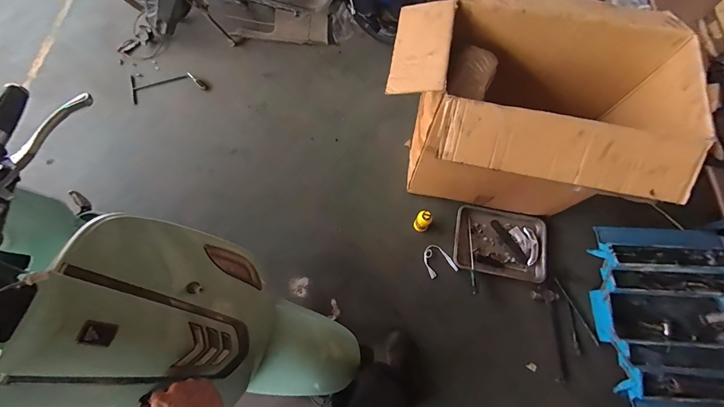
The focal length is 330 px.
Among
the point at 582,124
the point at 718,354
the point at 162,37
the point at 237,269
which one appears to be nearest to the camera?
the point at 237,269

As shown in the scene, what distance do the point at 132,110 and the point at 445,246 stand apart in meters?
1.592

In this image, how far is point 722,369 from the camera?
1114mm

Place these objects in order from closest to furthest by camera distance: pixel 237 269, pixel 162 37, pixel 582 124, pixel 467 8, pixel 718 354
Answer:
pixel 237 269
pixel 582 124
pixel 467 8
pixel 718 354
pixel 162 37

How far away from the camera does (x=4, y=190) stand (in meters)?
0.458

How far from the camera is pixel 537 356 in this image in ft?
4.148

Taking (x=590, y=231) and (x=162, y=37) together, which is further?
(x=162, y=37)

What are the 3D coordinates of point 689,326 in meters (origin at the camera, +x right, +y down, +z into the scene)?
(1.211, 0.456, 1.227)

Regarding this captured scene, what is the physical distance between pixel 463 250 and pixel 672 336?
0.784m

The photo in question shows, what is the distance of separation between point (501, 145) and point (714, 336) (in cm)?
114.6

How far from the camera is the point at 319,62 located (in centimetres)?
170.2

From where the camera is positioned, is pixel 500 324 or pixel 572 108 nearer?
pixel 572 108

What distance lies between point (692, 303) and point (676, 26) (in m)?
1.011

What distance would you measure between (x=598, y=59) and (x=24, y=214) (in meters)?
1.644

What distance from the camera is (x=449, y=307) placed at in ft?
4.289

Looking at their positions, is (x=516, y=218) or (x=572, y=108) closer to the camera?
(x=572, y=108)

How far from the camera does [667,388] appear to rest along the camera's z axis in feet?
3.616

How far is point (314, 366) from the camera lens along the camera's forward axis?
0.868 meters

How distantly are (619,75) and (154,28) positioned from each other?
1988 millimetres

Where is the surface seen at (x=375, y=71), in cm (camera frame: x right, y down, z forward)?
(6.6, -66.1, 163.7)

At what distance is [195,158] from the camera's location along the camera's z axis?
4.972 ft

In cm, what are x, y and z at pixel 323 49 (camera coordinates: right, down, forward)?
(-20.2, -81.9, 173.8)

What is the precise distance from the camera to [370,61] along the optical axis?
5.441ft
